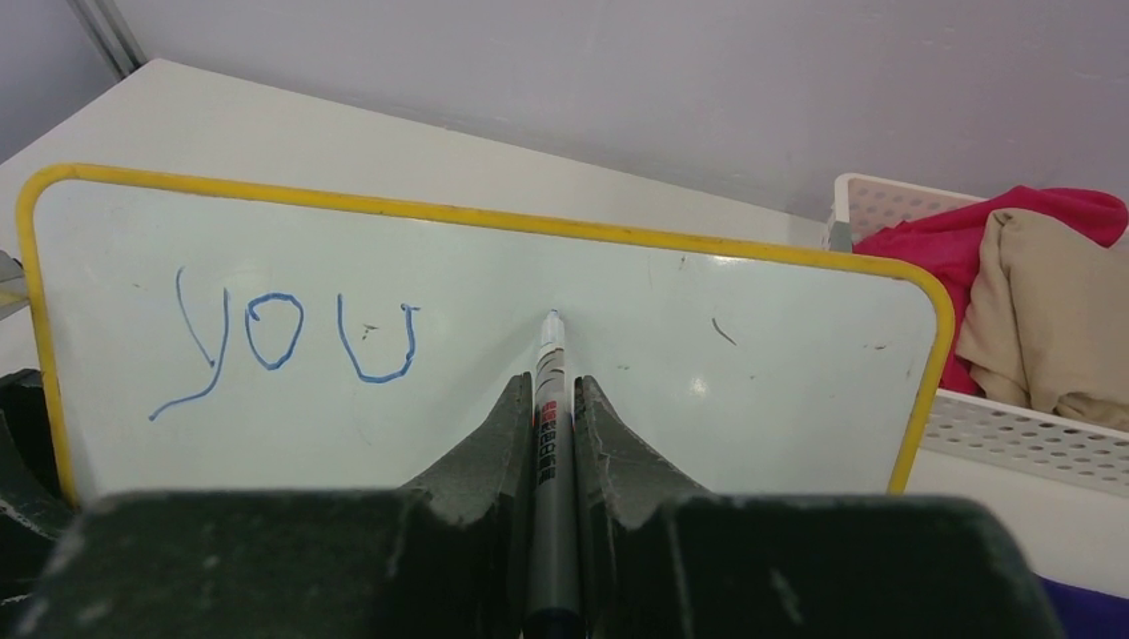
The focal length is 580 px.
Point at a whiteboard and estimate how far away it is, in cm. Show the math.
Pixel: (284, 338)
Edge pixels: (36, 334), (951, 321)
Apparent size = sqrt((951 - 36)**2 + (334 - 321)**2) = 915 px
True size ~ 35.0 cm
Distance = focal length * true size / apparent size = 580 * 35.0 / 915 = 22.2 cm
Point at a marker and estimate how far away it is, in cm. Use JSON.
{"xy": [558, 591], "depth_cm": 8.0}
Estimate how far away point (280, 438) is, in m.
0.235
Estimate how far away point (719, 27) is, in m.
0.475
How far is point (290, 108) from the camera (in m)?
0.636
